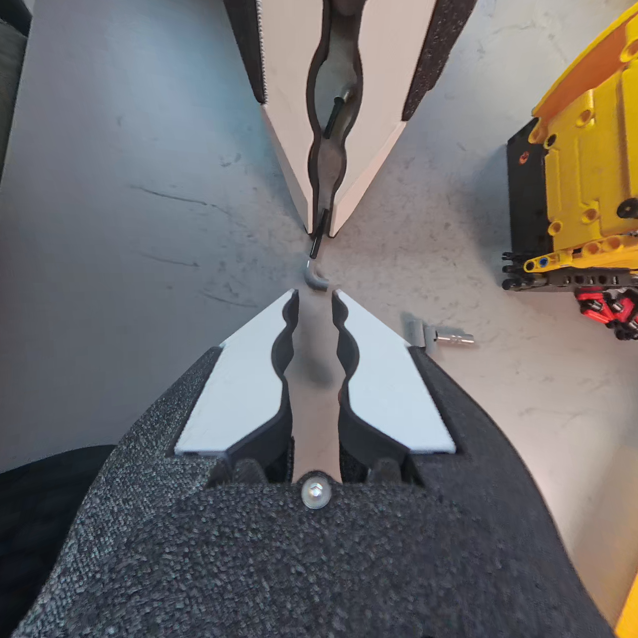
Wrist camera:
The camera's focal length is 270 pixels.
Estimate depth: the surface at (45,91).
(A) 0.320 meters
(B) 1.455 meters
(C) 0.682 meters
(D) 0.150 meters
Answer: (D)
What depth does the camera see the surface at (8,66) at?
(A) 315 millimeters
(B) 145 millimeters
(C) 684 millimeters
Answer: (B)
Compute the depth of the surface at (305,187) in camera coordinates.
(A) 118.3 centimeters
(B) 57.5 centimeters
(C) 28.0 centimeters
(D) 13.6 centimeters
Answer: (D)
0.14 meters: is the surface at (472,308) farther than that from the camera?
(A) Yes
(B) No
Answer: (A)
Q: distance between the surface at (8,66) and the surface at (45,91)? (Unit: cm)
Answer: 1.8 centimeters.
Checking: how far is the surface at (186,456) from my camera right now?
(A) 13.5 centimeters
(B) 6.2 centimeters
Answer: (B)
